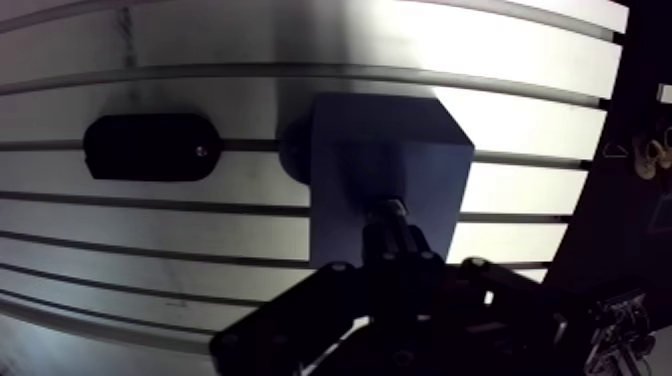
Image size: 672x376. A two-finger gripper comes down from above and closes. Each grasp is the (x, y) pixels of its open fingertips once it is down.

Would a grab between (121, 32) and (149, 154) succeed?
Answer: No

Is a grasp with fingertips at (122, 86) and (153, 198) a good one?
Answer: Yes

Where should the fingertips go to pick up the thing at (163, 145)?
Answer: [[145, 85], [153, 198]]

